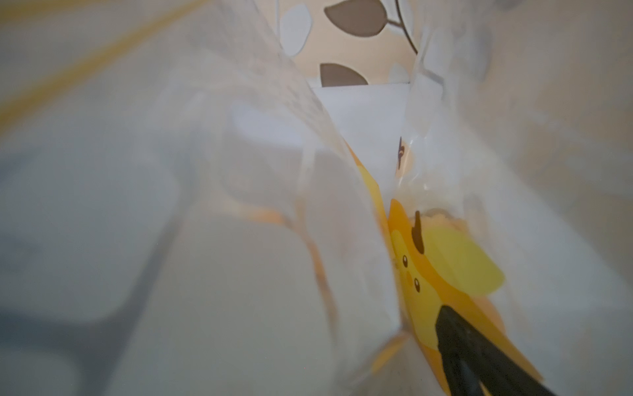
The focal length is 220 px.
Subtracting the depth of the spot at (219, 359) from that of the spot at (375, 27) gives 317 mm.
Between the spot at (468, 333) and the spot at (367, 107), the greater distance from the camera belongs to the spot at (367, 107).
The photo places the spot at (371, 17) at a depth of 402 mm.
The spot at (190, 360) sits 78 mm from the camera.
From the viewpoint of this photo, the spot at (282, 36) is 393 mm away.
